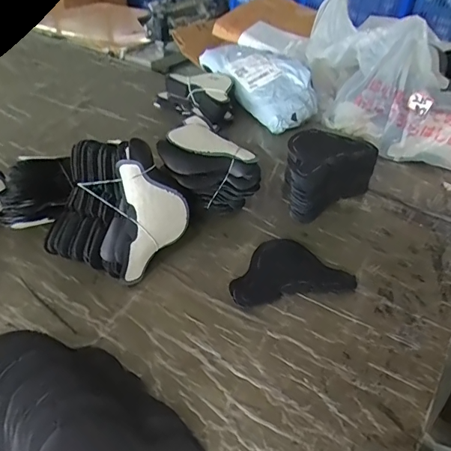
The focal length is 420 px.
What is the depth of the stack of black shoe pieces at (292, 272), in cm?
49.6
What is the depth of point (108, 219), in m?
0.437
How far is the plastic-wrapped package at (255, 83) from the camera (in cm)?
80.9
